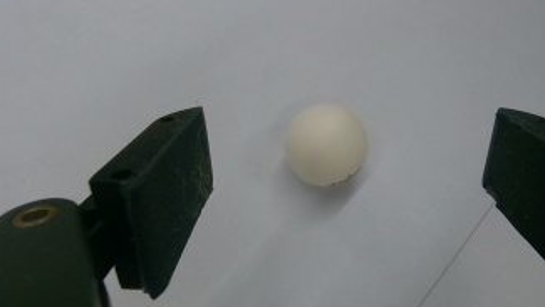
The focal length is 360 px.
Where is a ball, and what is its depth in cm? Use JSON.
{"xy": [327, 145], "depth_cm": 16.1}
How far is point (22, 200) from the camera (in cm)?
16.4
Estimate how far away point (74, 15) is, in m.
0.213
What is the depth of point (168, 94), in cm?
19.9
